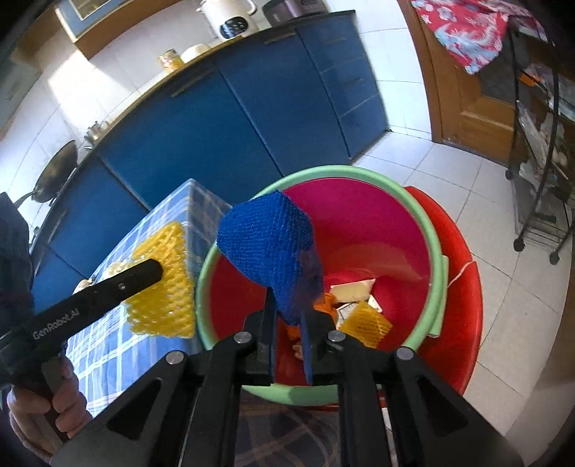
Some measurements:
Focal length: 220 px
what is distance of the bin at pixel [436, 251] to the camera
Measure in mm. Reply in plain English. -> Approximately 154 mm.
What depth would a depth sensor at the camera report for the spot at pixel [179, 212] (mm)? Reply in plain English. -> It's 341 mm away.
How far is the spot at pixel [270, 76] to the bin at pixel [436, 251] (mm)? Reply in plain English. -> That's roughly 794 mm.
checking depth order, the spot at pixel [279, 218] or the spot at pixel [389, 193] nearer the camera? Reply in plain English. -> The nearer one is the spot at pixel [279, 218].
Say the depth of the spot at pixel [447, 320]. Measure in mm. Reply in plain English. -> It's about 153 mm away.
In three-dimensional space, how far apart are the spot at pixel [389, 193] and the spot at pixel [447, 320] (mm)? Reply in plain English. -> Estimated: 143 mm.
